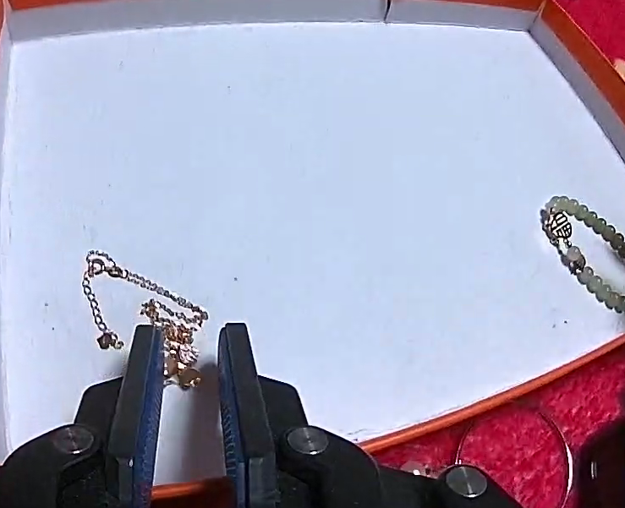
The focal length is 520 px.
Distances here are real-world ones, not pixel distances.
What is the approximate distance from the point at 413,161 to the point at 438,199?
0.061 feet

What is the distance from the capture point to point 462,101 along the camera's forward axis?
0.756 ft

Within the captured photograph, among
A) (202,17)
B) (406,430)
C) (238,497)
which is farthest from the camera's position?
(202,17)

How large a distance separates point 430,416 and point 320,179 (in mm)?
89

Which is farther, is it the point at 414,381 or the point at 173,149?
the point at 173,149

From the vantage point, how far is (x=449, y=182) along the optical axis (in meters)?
0.201

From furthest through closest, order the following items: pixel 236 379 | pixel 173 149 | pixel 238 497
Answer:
pixel 173 149
pixel 236 379
pixel 238 497

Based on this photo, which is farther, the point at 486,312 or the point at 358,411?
the point at 486,312

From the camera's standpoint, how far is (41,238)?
5.73 inches

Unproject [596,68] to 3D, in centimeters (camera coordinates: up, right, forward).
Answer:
(9.6, 16.7, 25.0)

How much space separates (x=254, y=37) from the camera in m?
0.218

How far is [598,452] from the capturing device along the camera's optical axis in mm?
158

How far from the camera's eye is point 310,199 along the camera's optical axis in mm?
179

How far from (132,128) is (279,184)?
57 millimetres

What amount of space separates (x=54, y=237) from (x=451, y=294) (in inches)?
5.18

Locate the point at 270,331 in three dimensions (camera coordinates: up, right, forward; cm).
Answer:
(-2.3, -1.2, 15.2)

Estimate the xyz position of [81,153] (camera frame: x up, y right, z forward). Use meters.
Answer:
(0.035, -0.079, 0.165)

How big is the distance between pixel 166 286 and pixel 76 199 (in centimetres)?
4.4

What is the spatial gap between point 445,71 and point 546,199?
3.14 inches

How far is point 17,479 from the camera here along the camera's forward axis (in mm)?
63

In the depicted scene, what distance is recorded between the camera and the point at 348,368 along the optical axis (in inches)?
5.99

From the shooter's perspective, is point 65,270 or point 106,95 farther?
point 106,95

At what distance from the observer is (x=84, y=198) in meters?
0.157
